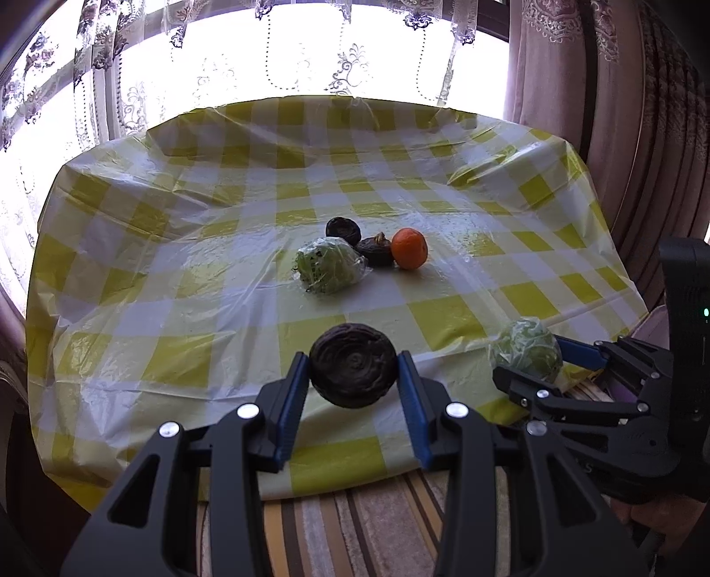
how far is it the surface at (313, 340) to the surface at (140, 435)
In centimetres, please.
Roughly 15.5 cm.

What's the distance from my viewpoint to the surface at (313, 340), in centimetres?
21.2 cm from the camera.

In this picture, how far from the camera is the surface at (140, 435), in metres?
Its depth is about 0.122 m.

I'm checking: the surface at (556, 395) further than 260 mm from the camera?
no

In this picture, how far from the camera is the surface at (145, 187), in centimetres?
Maybe 30.4 cm.

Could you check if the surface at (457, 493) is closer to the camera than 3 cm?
no

